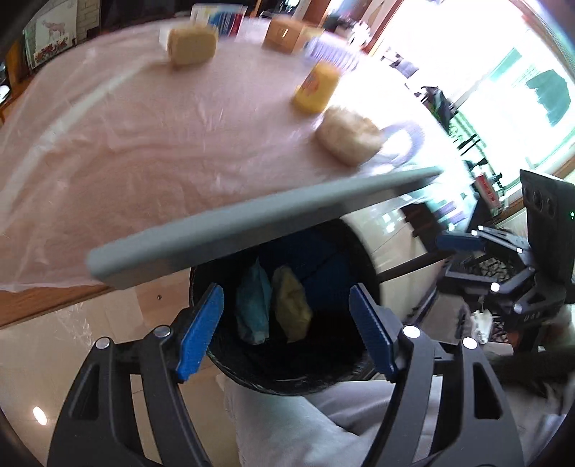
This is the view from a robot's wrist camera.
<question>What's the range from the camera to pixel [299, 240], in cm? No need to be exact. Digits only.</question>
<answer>32</answer>
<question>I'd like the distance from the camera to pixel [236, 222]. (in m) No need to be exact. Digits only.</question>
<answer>0.09</answer>
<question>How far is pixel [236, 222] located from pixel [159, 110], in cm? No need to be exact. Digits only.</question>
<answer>11</answer>
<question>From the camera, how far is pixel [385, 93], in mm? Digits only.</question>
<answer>264</answer>
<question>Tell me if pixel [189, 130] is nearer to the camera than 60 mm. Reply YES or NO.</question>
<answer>NO</answer>
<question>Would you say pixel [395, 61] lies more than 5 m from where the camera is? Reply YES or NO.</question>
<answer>NO</answer>
